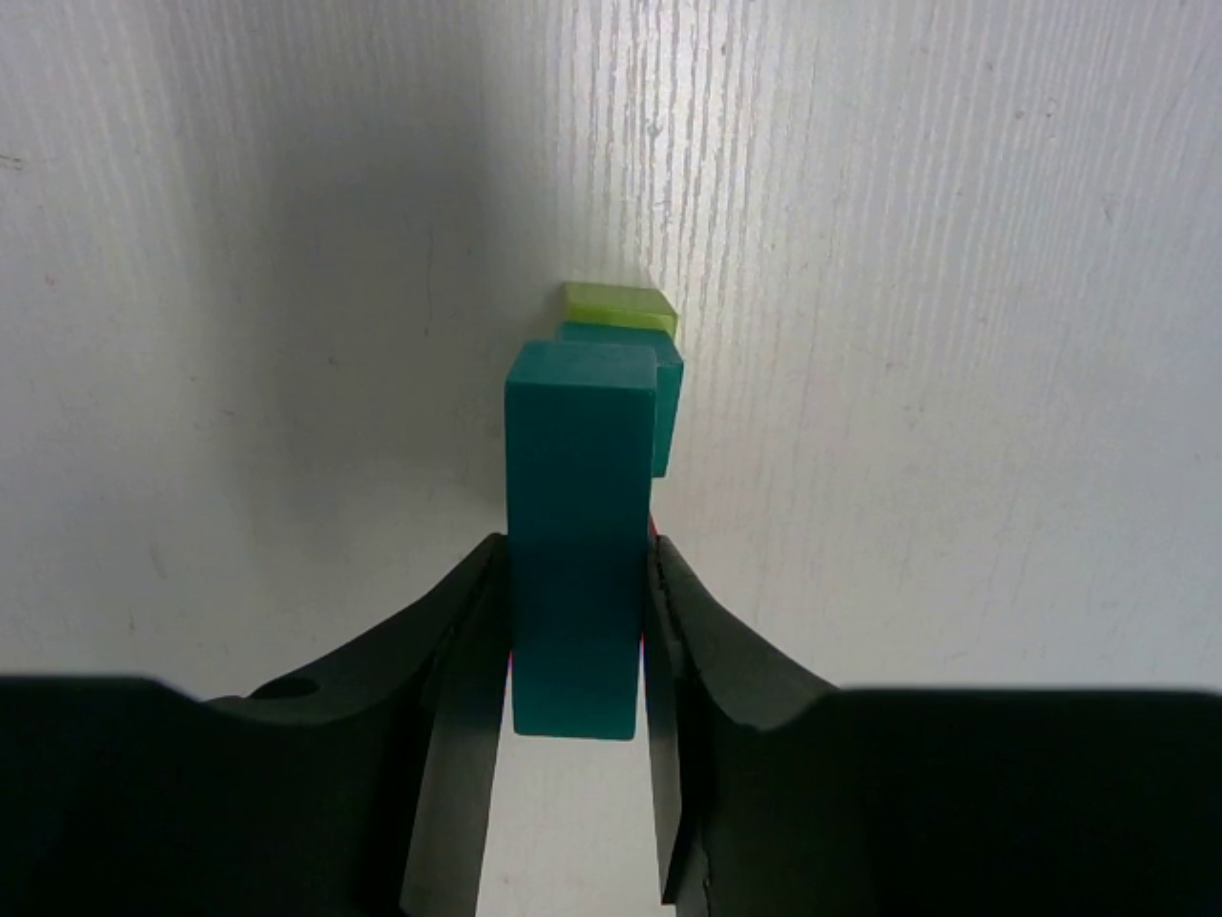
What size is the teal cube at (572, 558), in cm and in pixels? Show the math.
Physical span ≈ 7.7 cm
Edges: (565, 734), (582, 343)
Span in the image = √((582 - 565)² + (734 - 343)²) = 391 px
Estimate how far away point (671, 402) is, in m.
0.161
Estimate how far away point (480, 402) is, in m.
0.197
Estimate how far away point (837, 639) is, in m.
0.244
